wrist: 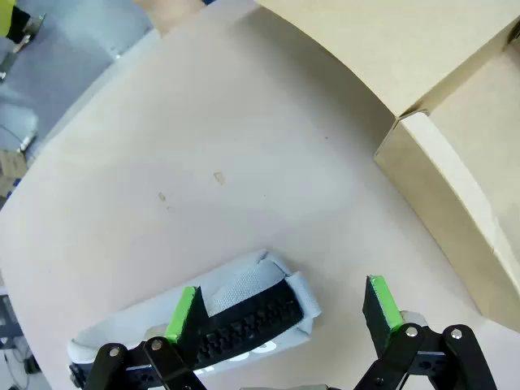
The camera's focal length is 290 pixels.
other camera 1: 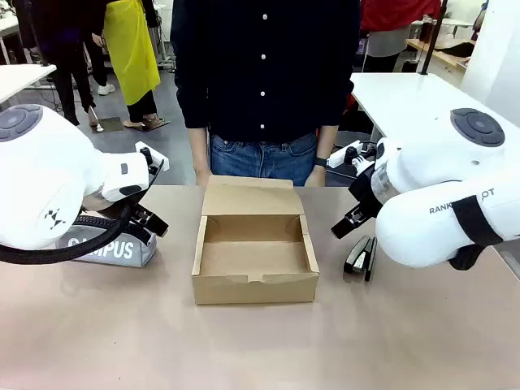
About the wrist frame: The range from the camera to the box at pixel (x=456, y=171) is 0.143 metres.
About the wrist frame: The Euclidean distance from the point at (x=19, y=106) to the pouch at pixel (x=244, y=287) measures 2.415 metres.
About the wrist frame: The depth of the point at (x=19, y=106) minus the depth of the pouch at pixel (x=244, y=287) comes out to 1.431 metres.
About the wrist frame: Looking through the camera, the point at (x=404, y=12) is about 0.165 metres away.
